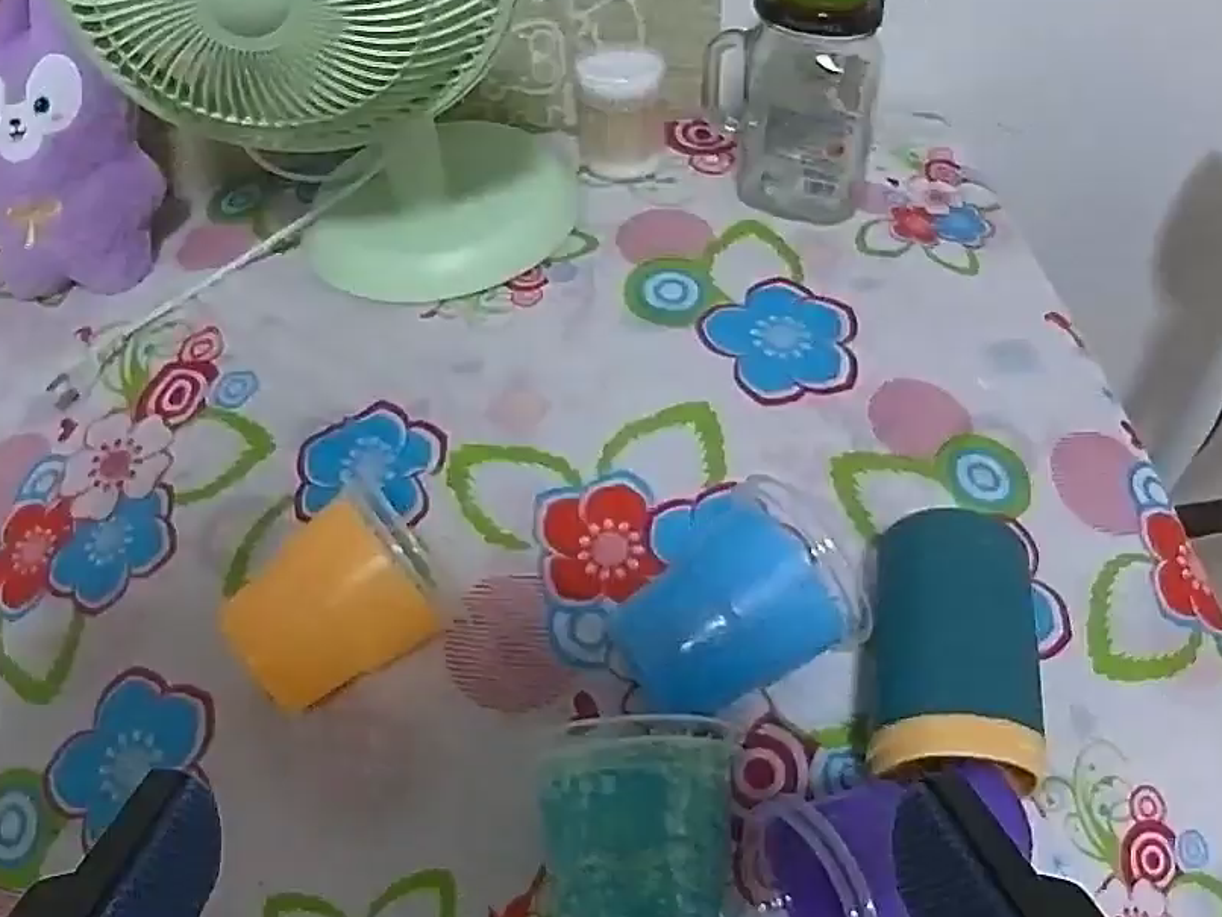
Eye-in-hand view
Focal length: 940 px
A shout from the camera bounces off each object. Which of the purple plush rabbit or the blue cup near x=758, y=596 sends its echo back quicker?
The blue cup.
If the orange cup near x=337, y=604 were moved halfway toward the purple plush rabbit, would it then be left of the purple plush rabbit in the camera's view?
No.
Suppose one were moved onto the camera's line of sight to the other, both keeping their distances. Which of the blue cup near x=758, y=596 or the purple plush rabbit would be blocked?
The purple plush rabbit.
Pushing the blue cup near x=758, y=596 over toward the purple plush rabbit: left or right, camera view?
Left.
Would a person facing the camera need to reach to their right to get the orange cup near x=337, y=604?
Yes.
